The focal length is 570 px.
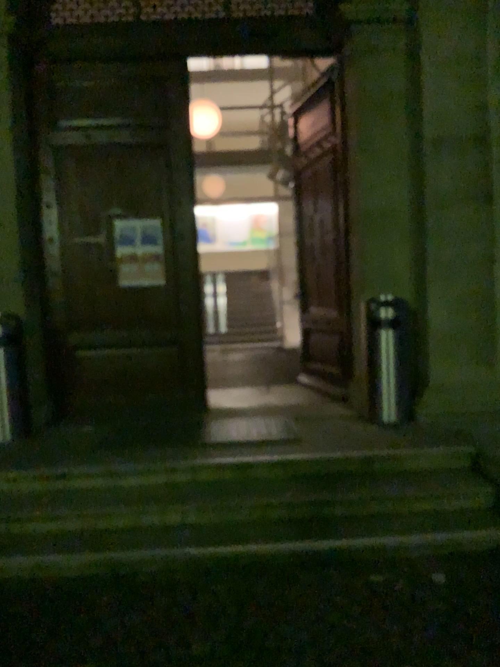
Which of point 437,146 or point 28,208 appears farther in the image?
point 28,208

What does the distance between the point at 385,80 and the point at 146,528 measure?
4.06 metres

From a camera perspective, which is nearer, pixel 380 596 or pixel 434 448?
pixel 380 596

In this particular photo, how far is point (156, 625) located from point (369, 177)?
12.6 ft

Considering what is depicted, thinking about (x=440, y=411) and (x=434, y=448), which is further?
(x=440, y=411)

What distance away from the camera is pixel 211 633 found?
8.51 feet

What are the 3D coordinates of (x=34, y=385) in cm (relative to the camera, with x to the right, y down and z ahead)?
(-180, 50, 473)

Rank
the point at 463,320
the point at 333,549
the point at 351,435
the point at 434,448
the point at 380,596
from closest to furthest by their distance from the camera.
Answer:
the point at 380,596
the point at 333,549
the point at 434,448
the point at 351,435
the point at 463,320

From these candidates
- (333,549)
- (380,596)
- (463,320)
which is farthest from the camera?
(463,320)

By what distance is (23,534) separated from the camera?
340 cm

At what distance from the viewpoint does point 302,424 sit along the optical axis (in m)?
4.61

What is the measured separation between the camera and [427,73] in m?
4.58

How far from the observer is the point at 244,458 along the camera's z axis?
13.1ft

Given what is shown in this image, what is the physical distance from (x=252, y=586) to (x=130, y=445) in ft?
5.45

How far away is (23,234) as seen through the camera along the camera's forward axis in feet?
16.1

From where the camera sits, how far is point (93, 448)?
424cm

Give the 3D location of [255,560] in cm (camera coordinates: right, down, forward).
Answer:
(4, 131, 317)

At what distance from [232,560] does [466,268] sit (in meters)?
2.98

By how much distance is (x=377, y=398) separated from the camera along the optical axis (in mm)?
4633

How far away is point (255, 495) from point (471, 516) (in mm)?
1339

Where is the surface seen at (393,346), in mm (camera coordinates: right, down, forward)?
(1198, 169, 4695)

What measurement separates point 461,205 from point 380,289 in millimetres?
948

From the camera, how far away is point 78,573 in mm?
3129
